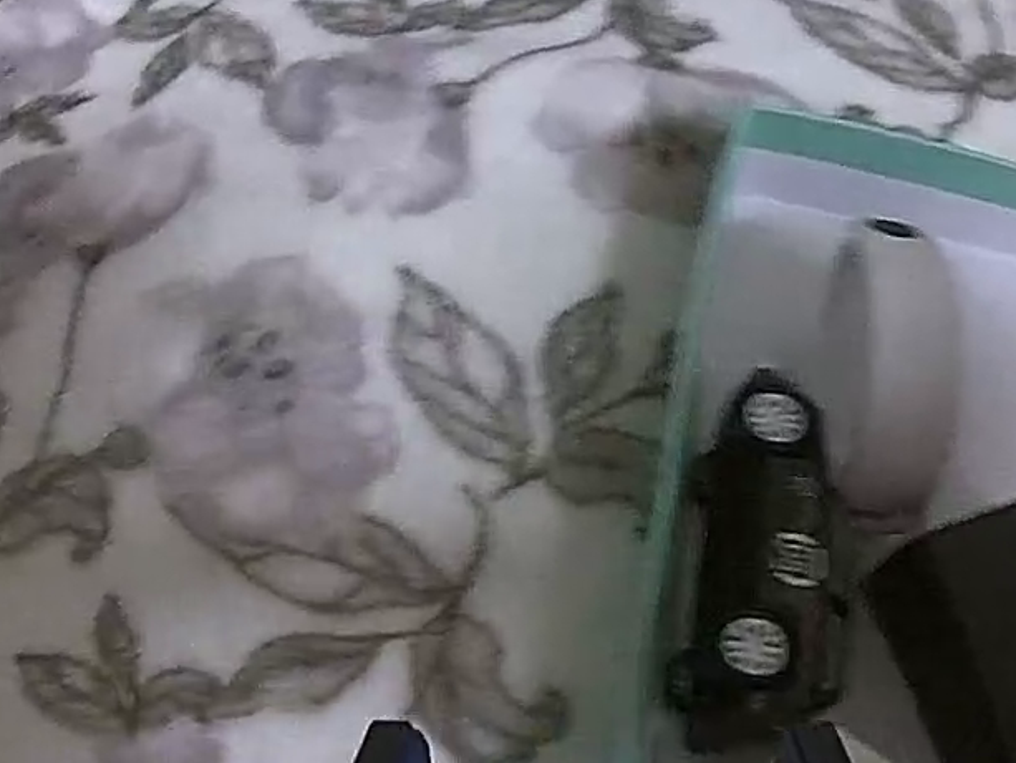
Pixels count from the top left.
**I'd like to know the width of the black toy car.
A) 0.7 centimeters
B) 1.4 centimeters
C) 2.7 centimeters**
C)

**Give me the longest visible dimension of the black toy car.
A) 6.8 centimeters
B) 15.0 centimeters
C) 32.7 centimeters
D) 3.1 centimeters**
A)

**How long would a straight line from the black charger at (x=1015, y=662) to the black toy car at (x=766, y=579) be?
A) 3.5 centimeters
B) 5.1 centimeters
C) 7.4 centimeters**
B)

